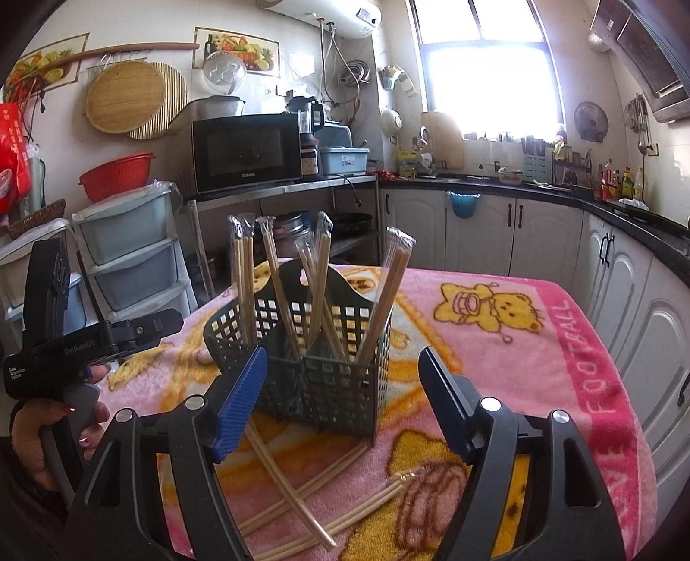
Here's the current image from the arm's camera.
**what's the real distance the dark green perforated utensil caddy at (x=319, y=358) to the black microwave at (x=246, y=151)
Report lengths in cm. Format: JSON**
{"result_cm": 83.2}

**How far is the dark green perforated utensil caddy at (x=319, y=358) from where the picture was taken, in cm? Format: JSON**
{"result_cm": 20.1}

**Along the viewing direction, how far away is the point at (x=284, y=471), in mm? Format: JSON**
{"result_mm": 201}

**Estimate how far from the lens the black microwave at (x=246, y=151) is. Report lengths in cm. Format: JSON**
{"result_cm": 78.2}

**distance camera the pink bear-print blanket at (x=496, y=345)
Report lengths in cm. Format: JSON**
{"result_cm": 33.7}

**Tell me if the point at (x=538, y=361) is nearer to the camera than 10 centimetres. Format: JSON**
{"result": false}

